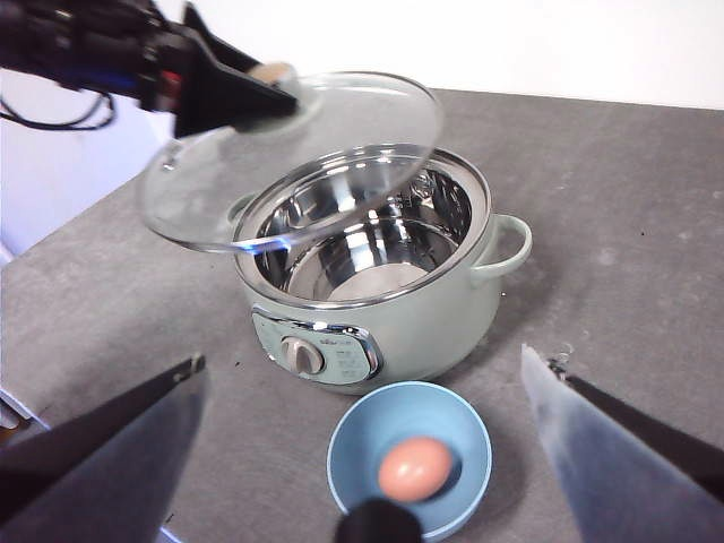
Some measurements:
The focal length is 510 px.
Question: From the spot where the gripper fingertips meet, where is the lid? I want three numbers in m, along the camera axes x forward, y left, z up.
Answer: 0.313, 0.139, 0.106

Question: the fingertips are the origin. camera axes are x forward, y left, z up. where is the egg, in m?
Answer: 0.244, -0.033, -0.121

